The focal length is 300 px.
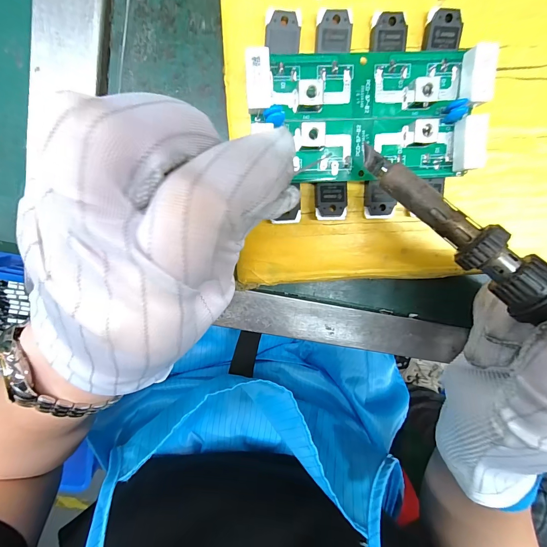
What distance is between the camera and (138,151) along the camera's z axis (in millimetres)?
71

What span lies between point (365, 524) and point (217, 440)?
138mm

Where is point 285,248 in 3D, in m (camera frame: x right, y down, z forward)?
(0.006, -0.013, 0.161)

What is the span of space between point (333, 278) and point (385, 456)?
0.141 meters

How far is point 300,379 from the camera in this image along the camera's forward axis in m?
0.334

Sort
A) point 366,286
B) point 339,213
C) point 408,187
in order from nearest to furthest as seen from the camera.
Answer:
point 408,187 < point 339,213 < point 366,286

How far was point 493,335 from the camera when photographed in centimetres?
13.0

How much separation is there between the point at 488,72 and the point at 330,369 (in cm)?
28.6

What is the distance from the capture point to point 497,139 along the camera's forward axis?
0.161 metres

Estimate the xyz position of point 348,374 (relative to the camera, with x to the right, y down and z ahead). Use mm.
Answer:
(82, 114, 334)

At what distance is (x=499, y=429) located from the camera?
0.417ft

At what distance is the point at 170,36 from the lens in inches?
5.90

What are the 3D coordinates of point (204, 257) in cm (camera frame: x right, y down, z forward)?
(-2.0, -0.4, 8.4)

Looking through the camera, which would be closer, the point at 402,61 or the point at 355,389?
the point at 402,61

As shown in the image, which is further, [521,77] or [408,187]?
[521,77]

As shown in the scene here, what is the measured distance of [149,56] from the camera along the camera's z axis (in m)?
0.150

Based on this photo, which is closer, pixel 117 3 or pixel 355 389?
pixel 117 3

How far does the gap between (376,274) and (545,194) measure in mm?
96

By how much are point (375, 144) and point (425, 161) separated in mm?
26

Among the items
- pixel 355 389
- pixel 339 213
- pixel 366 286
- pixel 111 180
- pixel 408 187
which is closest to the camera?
pixel 111 180

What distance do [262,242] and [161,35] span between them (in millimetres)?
111

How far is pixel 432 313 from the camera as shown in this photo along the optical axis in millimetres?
186

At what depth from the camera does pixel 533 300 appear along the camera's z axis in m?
0.110
